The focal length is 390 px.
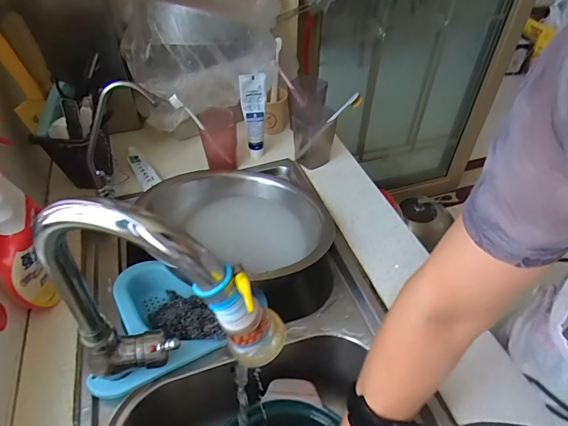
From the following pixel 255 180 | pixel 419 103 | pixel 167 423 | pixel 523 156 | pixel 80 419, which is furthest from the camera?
pixel 419 103

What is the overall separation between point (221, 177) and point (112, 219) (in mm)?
500

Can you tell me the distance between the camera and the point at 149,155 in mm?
804

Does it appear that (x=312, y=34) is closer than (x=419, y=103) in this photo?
Yes

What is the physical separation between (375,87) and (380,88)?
0.066 feet

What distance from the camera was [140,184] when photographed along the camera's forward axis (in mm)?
746

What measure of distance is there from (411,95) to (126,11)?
1.176 meters

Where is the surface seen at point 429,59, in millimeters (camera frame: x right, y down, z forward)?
(535, -569, 1456)

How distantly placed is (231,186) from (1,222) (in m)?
0.374

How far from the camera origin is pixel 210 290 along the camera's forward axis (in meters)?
0.252

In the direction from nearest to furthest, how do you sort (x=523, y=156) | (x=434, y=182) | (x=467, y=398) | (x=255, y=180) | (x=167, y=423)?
1. (x=523, y=156)
2. (x=467, y=398)
3. (x=167, y=423)
4. (x=255, y=180)
5. (x=434, y=182)

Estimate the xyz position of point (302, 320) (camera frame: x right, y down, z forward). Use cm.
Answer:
(2.6, 15.1, 54.2)

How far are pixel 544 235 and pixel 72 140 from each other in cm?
65.9

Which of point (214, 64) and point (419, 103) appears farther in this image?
point (419, 103)

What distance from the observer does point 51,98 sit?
0.643 meters

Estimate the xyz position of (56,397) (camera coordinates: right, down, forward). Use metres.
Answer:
(-0.283, 0.229, 0.466)

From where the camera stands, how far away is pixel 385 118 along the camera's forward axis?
1.671m

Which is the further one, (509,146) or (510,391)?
(510,391)

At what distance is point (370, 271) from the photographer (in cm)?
59.2

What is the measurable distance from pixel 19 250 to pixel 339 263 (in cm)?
44.7

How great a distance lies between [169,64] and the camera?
72.3cm

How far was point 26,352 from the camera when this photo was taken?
508 mm

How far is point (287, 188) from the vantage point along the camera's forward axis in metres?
0.727
